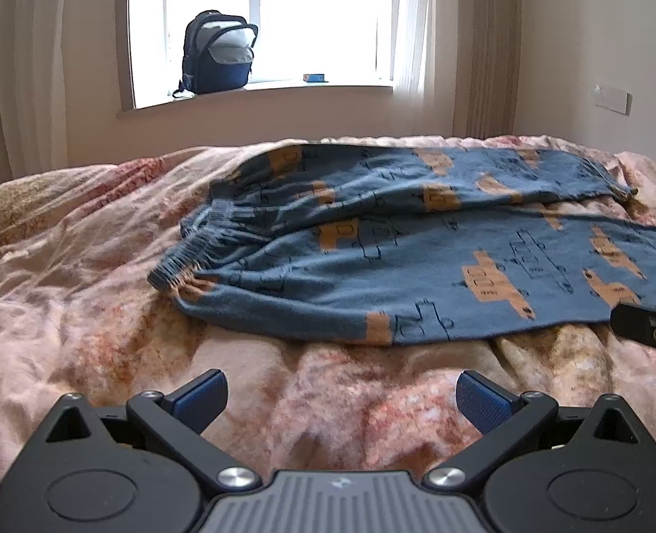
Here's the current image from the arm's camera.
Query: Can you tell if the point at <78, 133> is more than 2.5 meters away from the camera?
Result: Nope
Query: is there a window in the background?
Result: yes, there's a bright window at the back of the room.
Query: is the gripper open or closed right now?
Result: the gripper is open, with a wide gap between its fingers.
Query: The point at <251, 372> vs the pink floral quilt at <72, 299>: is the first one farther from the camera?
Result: Nope
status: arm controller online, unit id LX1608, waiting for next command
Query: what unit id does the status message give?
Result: the unit id is LX1608.
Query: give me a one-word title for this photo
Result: bedroom
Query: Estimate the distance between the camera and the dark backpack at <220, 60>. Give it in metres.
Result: 1.44 meters
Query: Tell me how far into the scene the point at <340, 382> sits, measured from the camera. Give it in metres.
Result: 0.22 meters
